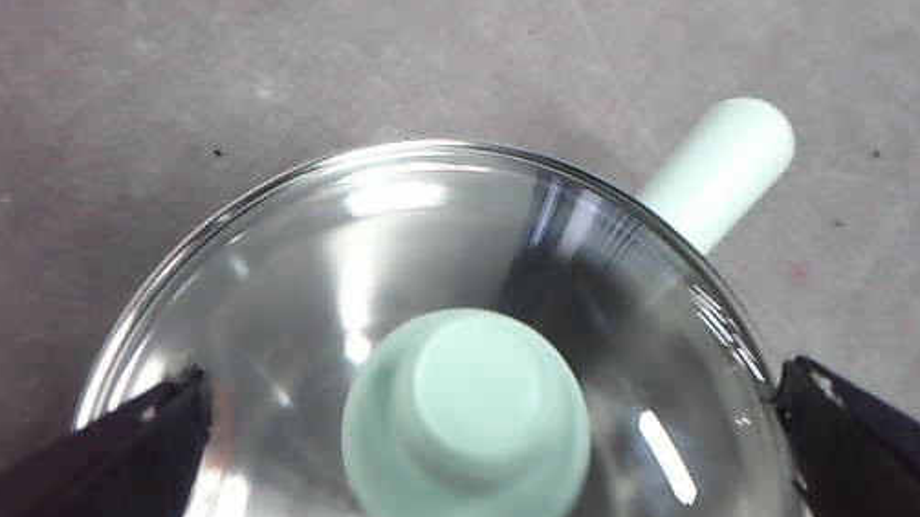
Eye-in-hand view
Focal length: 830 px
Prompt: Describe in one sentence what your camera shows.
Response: A shiny, round lid with a mint-green knob sits on a grey surface between two dark gripper fingers, with a mint-green handle sticking out behind it.

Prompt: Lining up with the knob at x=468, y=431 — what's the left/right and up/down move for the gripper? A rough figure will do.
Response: 1cm to the left, 2cm down

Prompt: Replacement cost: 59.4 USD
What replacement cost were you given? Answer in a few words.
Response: 59.4 USD

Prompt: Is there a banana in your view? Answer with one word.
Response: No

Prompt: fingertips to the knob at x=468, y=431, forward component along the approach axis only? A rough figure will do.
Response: 2cm

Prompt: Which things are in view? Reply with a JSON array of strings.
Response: ["shiny round lid", "mint-green knob", "mint-green handle", "grey surface", "dark gripper fingers"]

